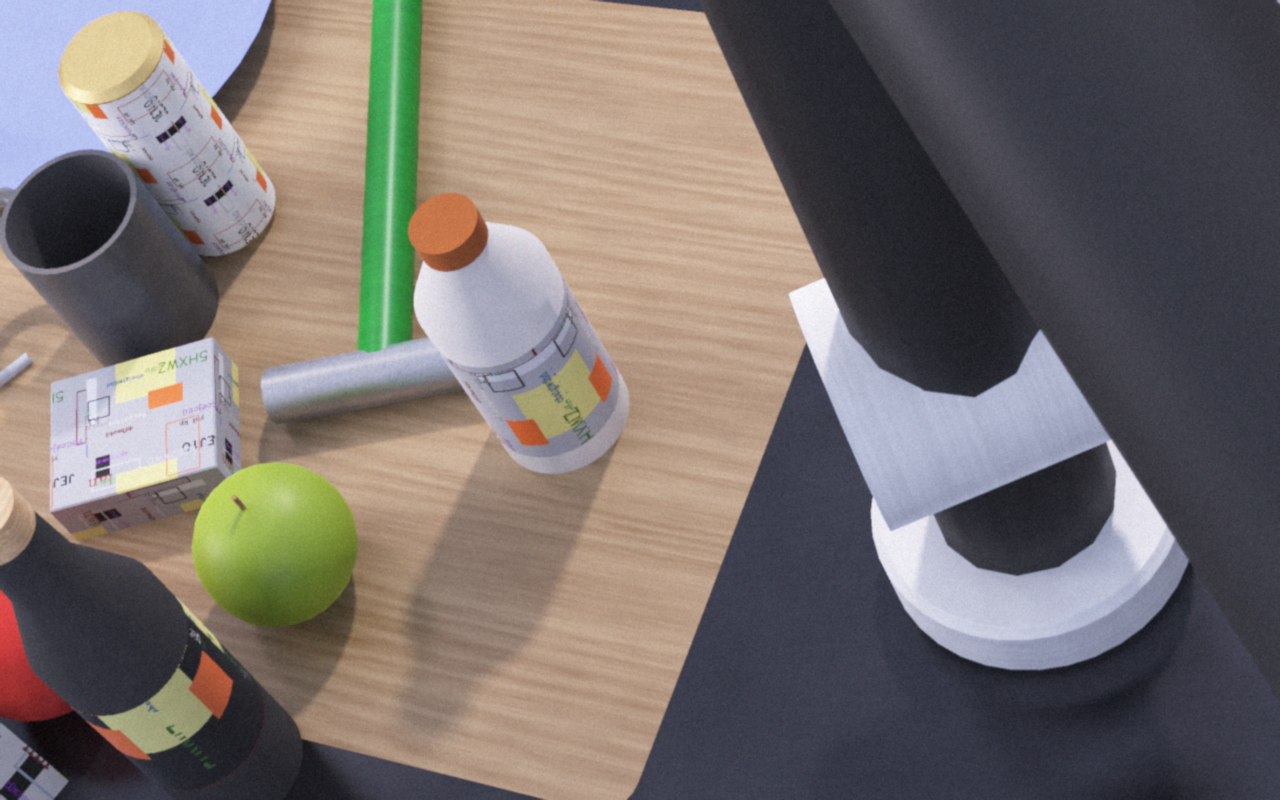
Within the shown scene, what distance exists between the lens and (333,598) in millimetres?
1208

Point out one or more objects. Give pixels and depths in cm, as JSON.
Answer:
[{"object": "box", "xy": [143, 438], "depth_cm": 127.6}]

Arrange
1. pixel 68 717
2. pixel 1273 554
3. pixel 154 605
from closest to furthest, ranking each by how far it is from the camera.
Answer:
pixel 1273 554 → pixel 154 605 → pixel 68 717

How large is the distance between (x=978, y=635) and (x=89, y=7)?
0.646m

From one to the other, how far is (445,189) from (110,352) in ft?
0.583

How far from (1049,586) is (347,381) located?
0.351 m

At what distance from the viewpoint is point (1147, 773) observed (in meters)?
1.075

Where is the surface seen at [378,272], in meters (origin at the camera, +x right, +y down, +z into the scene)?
(-0.122, -0.059, 1.289)

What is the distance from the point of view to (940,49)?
1.779 feet

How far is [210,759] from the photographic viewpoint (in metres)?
1.140

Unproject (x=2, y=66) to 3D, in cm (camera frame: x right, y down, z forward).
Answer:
(-33.8, -17.7, 147.0)

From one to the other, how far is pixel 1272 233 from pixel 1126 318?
0.103ft

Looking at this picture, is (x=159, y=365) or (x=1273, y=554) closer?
(x=1273, y=554)

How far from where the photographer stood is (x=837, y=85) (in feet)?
2.746

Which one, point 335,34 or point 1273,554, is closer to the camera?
point 1273,554

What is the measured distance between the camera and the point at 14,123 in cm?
144.5

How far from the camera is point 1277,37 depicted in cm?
53.2

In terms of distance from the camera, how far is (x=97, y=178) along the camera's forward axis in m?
1.312
